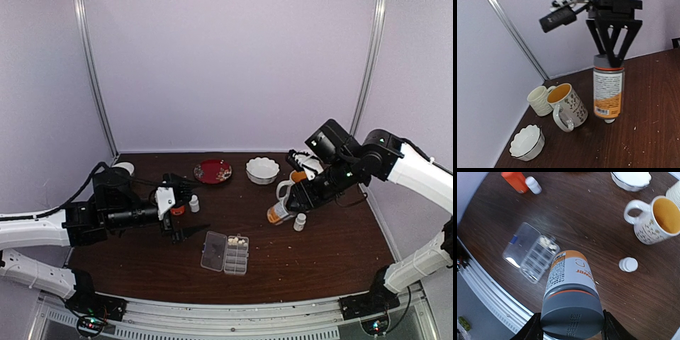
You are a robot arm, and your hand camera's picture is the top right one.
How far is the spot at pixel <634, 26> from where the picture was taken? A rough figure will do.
Approximately 0.22 m.

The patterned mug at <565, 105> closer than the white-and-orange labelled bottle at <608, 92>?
No.

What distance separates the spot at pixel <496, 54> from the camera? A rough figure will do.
Approximately 0.76 m.

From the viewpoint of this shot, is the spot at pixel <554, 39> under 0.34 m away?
No.

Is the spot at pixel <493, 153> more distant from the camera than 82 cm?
No.

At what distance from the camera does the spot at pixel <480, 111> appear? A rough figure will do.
Approximately 0.63 m.

